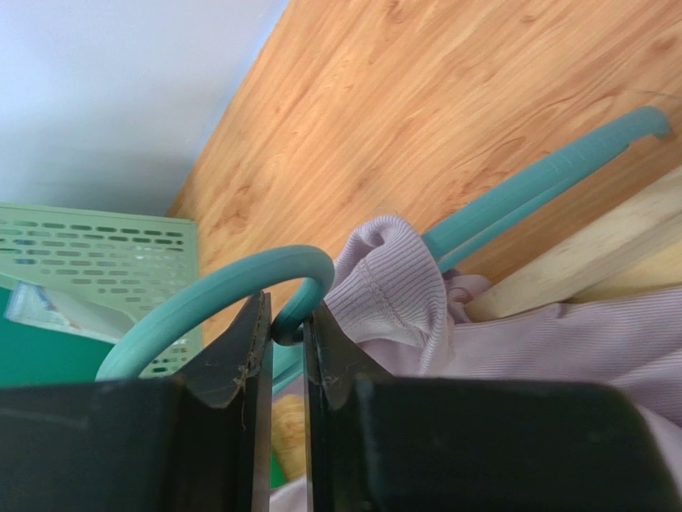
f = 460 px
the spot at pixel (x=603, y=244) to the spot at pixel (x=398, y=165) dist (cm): 17.4
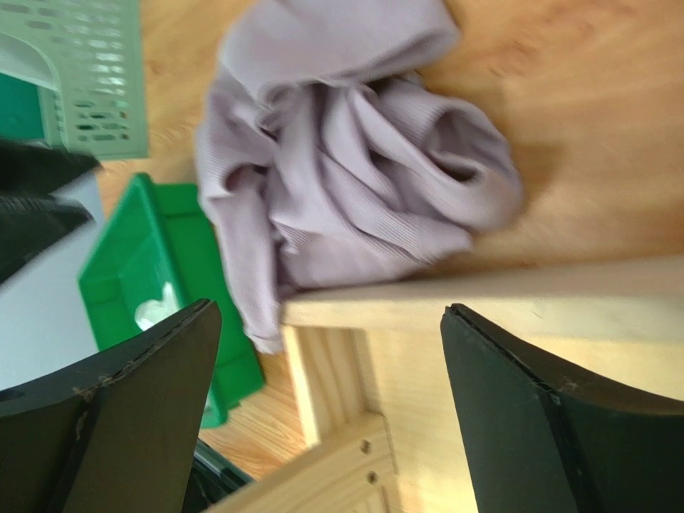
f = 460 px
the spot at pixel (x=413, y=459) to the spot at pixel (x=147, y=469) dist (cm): 24.8
